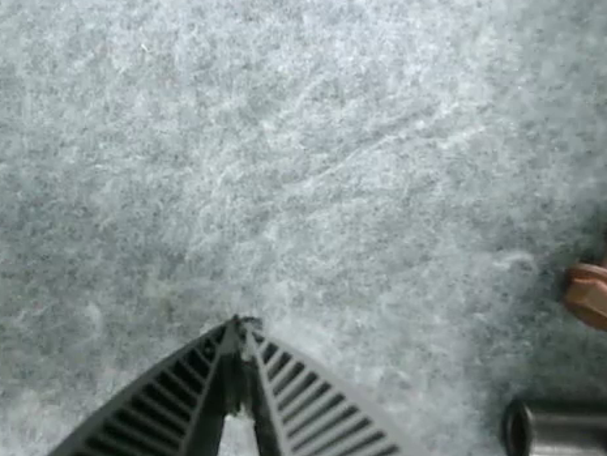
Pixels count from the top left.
lens-to-surface at (x=223, y=350) distance = 11.9 cm
camera-to-bare grey felt-covered desk at (x=106, y=136) distance = 16.7 cm
lens-to-surface at (x=34, y=446) distance = 15.4 cm
